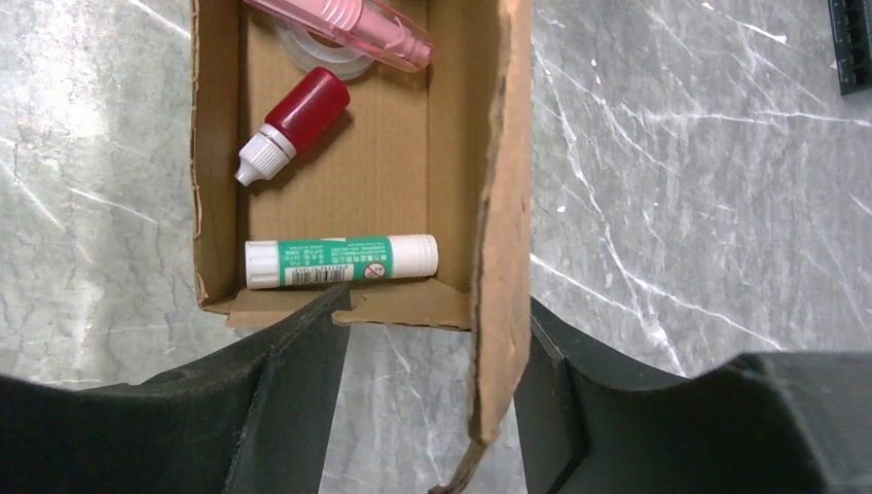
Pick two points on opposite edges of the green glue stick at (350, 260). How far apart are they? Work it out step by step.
Physical size ~ 8.1 cm
Endpoints: (246, 265), (437, 257)
Apparent size = sqrt((437 - 246)**2 + (265 - 257)**2) = 191 px
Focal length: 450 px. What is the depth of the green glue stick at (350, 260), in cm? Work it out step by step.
Depth = focal length * physical size / apparent size = 450 * 8.1 / 191 = 19.1 cm
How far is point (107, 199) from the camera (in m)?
0.174
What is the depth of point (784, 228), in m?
0.339
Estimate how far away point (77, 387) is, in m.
0.170
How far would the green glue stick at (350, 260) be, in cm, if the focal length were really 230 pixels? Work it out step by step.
Depth = focal length * physical size / apparent size = 230 * 8.1 / 191 = 9.8 cm
